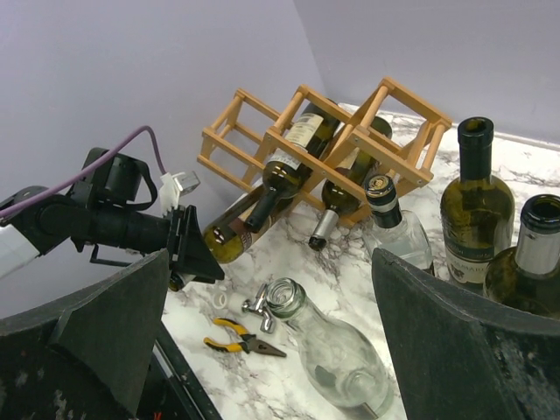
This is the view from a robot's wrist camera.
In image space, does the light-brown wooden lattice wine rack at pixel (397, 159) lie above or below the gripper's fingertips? Above.
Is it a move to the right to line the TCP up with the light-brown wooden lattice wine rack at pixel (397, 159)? Yes.
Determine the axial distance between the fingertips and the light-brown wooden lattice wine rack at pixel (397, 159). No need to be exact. 0.27 metres.
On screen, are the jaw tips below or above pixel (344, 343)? Above.
